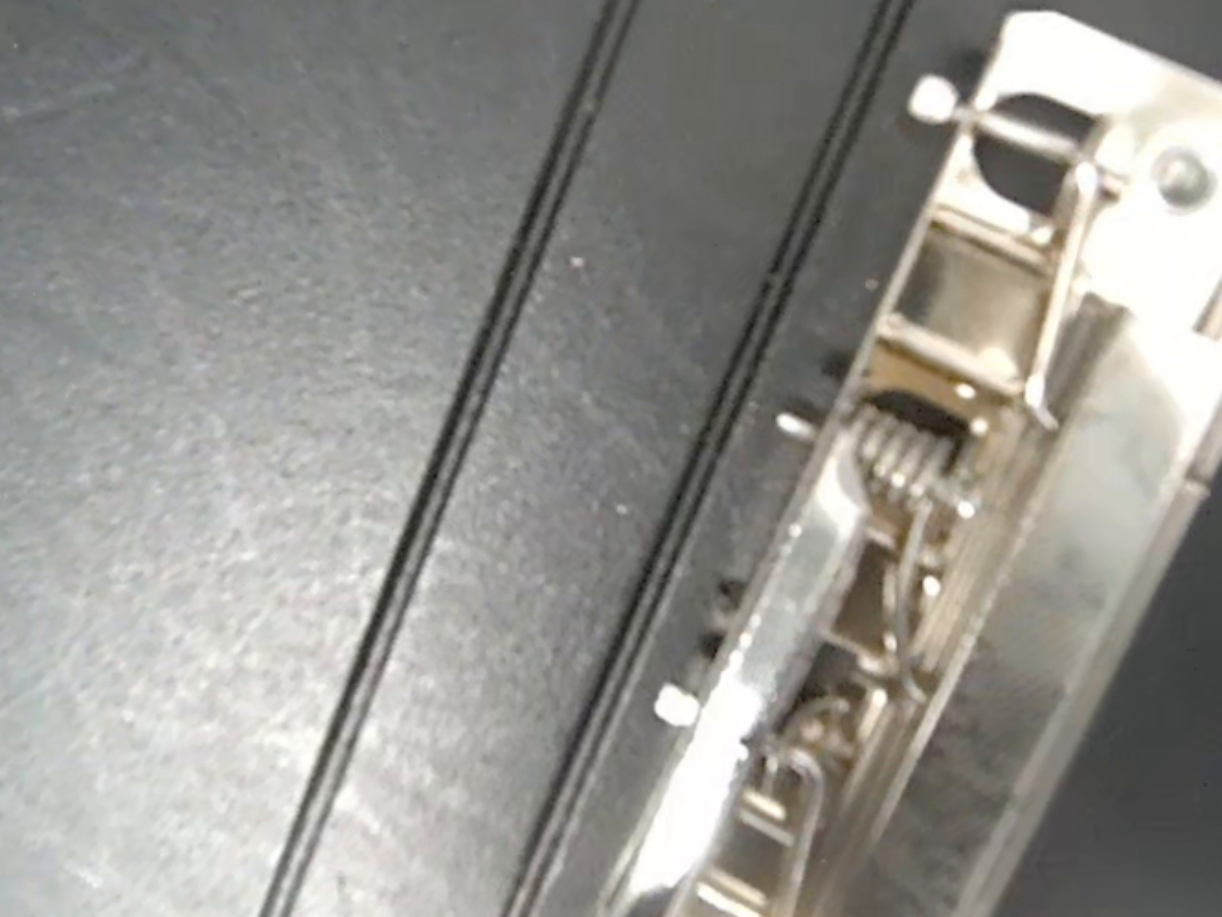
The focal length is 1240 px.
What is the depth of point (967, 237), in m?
0.100
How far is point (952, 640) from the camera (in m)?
0.101
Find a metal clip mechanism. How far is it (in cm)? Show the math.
Pixel: (1138, 204)
Endpoints: (763, 560), (1087, 722)
Size in the image = √((1087 - 763)² + (722 - 560)²) = 362 px
Real size ≈ 2.9 cm
Distance = focal length · real size / size in the image = 1240 · 2.9 / 362 = 9.9 cm
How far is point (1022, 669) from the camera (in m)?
0.101
